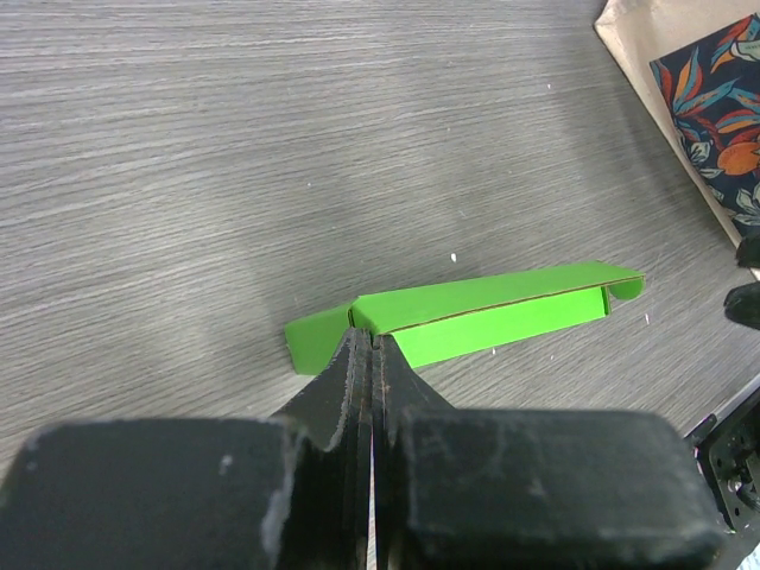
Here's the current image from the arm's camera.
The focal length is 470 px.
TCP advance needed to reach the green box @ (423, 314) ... 8mm
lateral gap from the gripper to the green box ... 17mm right
